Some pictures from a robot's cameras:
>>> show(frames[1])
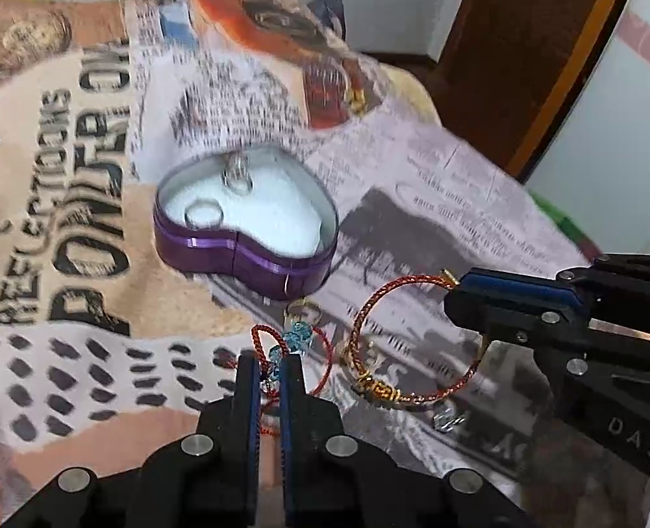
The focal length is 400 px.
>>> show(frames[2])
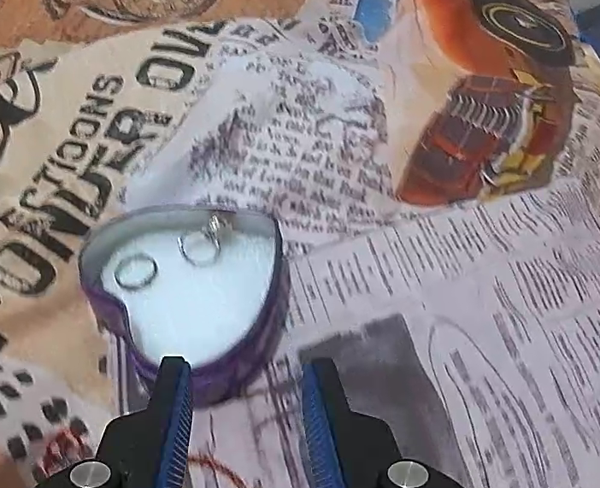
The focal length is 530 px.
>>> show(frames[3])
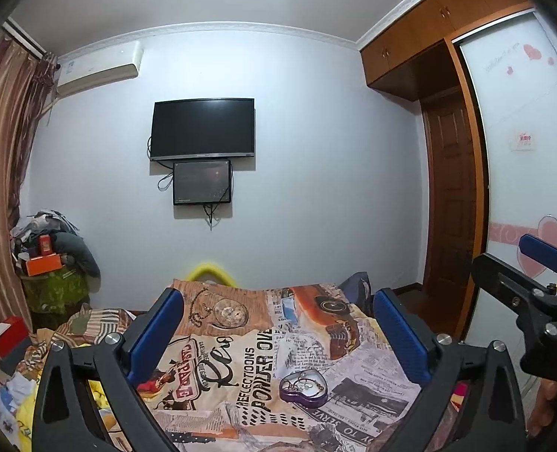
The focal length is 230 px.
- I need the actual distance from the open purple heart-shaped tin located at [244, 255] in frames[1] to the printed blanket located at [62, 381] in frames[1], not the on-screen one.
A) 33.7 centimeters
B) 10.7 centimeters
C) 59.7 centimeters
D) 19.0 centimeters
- B
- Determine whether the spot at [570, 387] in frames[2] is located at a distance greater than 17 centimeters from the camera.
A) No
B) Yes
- B
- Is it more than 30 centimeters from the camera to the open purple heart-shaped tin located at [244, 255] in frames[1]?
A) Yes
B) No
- B
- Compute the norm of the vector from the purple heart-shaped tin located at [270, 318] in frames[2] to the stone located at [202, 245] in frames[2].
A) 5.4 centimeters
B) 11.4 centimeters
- A
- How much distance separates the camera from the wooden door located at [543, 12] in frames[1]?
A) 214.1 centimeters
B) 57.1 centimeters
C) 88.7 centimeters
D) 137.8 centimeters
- D
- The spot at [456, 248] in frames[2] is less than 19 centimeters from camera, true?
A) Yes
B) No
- B
